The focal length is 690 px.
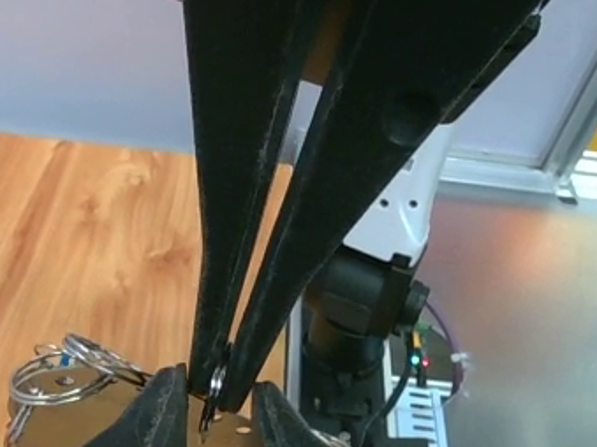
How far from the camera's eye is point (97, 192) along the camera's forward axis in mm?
702

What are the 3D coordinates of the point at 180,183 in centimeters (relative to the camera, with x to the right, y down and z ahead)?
(-12.6, -4.1, 73.0)

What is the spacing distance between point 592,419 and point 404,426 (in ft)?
0.546

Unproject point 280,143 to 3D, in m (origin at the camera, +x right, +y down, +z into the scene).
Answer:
(-0.003, -0.013, 0.120)

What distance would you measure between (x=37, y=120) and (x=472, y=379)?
564mm

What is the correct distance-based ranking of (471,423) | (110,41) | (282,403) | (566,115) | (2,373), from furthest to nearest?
1. (566,115)
2. (110,41)
3. (471,423)
4. (2,373)
5. (282,403)

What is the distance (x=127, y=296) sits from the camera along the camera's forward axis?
60.9cm

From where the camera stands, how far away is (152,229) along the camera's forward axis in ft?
2.215

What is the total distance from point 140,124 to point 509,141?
1.390 ft

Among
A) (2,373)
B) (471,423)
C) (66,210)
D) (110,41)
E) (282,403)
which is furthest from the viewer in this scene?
(110,41)

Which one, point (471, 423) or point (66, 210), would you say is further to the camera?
point (66, 210)

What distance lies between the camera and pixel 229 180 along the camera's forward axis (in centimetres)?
11.9

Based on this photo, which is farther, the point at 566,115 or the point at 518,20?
the point at 566,115

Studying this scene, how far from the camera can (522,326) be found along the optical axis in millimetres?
661

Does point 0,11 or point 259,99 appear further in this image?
point 0,11

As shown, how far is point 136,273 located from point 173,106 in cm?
24.2

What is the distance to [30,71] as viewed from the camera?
76.2cm

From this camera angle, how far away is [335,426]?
537mm

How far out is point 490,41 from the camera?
96 mm

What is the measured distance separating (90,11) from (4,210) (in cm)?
22.5

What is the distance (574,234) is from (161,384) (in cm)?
71.6

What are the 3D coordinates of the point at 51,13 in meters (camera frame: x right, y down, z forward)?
(-0.258, -0.219, 0.718)

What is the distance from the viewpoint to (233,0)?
9.9 cm
